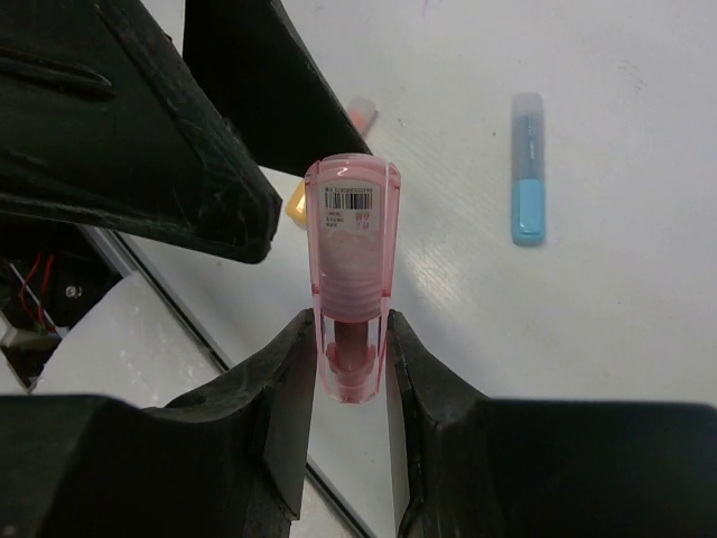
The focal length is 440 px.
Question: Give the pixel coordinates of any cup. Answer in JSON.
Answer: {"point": null}

Question: Check whether the camera can see a pink marker. Answer in JSON.
Answer: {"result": true}

Question: Camera-to-point (538, 323) range (cm)? Answer in JSON.
Answer: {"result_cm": 31.6}

Question: If you measured straight from point (685, 315) to point (63, 316) with a ruler, what would you get (cm)? Answer in JSON.
Answer: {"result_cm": 49.7}

